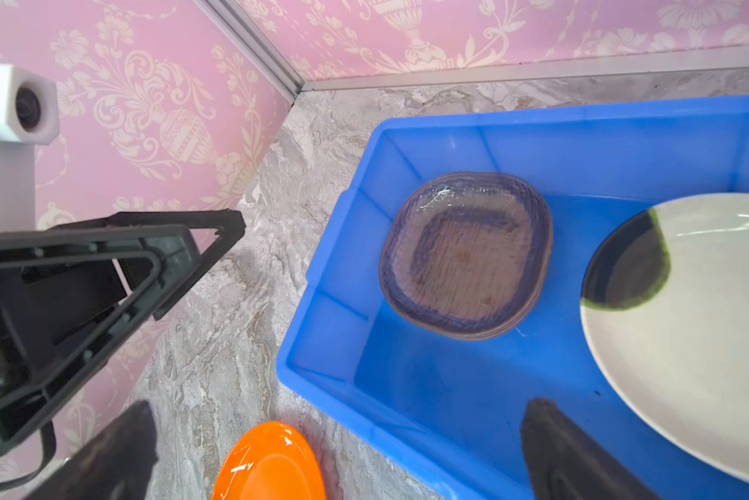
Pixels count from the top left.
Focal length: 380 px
the round cream plate seen at x=724, y=288 offset from gripper (L/R): right 241 millimeters
jaw tips to the round cream plate seen at x=724, y=288 forward along the gripper's pointing direction: 121 millimeters
